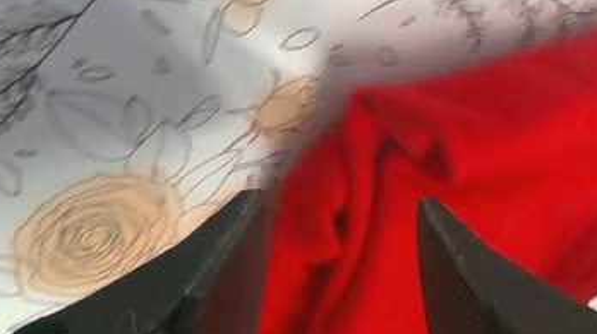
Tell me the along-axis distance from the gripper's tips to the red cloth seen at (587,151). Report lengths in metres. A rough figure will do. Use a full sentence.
Measured along the approach axis, the fingertips are short of the red cloth seen at (587,151) by 0.05 m.

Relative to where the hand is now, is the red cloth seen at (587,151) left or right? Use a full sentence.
To line up with the red cloth seen at (587,151), the gripper must shift right.

